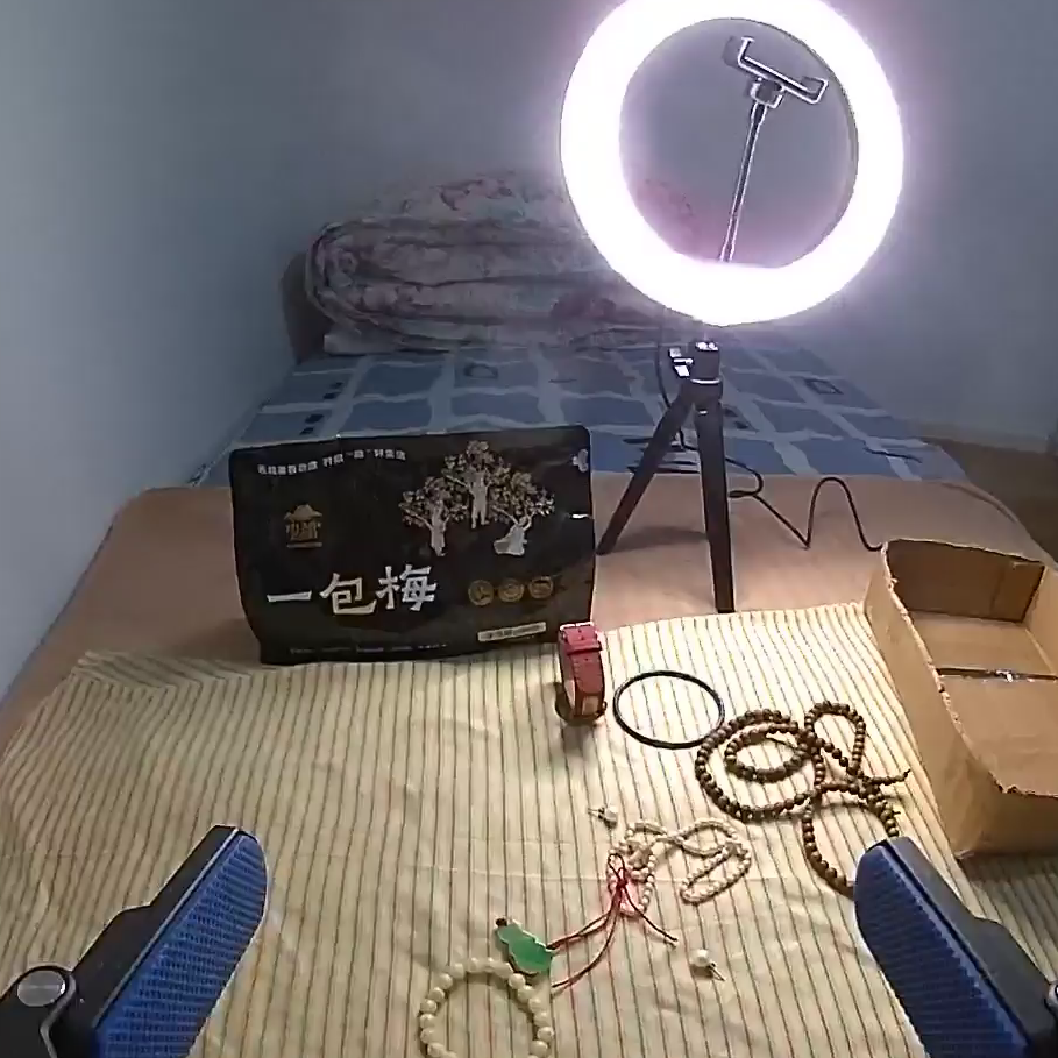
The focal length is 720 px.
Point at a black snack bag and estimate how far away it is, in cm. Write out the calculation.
Location: (366, 542)
Edges: (235, 553), (593, 536)
Apparent span = sqrt((593 - 235)^2 + (553 - 536)^2) = 358 px
Actual span ≈ 23.3 cm
Depth = focal length * actual span / apparent span = 720 * 23.3 / 358 = 46.9 cm
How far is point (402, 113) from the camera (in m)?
1.248
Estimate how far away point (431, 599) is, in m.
0.460
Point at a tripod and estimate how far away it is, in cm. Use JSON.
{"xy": [696, 406], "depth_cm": 50.3}
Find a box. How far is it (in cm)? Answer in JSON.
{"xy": [1045, 747], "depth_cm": 40.1}
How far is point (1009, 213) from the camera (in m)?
1.446
